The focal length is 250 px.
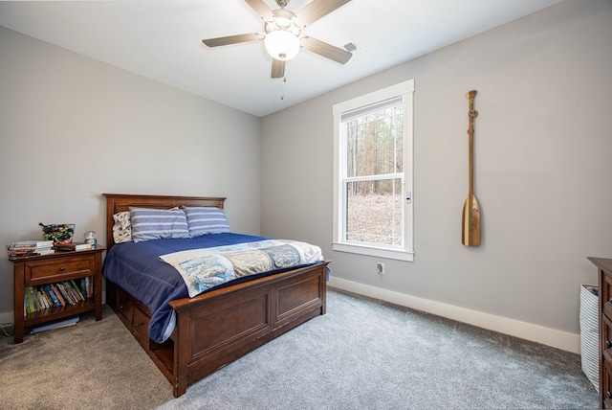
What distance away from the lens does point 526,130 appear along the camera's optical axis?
2104mm

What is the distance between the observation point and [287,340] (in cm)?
207

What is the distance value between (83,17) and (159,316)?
257cm

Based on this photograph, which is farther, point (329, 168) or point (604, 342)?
point (329, 168)

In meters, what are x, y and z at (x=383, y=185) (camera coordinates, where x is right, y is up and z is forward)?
(0.94, 0.24, 3.05)

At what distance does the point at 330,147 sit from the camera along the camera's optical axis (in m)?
3.46

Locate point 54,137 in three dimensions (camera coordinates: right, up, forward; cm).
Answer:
(-253, 68, 254)

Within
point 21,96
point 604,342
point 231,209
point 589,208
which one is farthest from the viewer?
point 231,209

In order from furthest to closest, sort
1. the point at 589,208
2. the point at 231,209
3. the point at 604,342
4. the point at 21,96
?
the point at 231,209 > the point at 21,96 > the point at 589,208 > the point at 604,342

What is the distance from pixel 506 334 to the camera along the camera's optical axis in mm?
2154

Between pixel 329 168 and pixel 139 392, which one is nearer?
pixel 139 392

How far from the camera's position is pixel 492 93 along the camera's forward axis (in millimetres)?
2252

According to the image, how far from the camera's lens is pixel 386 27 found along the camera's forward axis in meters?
2.24

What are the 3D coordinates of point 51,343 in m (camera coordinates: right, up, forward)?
(-2.01, -1.09, 2.00)

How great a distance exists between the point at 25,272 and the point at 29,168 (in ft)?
3.42

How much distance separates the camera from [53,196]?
2547 mm

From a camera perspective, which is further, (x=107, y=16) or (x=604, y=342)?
(x=107, y=16)

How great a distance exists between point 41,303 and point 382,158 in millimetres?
3709

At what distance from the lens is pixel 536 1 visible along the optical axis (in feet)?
6.40

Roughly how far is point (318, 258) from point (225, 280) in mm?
1048

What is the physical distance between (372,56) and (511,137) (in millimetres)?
1530

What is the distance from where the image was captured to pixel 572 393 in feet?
4.86

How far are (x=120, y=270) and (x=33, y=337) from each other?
77 centimetres
